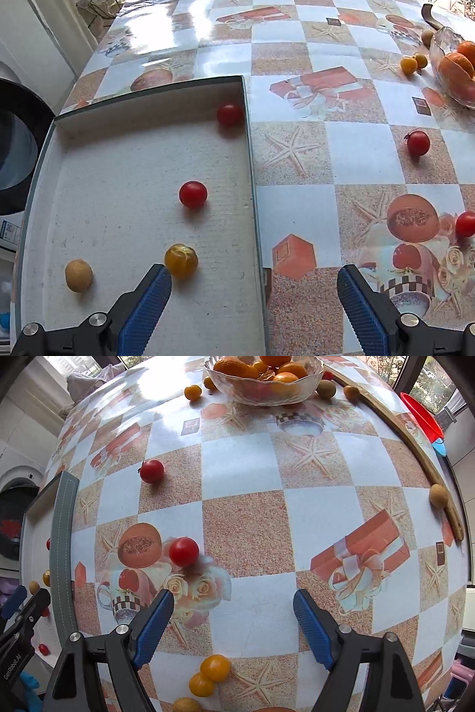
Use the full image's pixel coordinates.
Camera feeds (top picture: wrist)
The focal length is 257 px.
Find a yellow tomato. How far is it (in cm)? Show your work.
Position in the image: (180, 260)
Opposite edges: (168, 248), (193, 273)
Size in the image = sqrt((193 - 168)^2 + (273 - 248)^2) = 35 px
Physical size ≈ 2.3 cm
Distance = focal length * physical size / size in the image = 257 * 2.3 / 35 = 16.9 cm
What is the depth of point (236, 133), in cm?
21.6
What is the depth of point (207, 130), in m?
0.218
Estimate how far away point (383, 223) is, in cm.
18.0
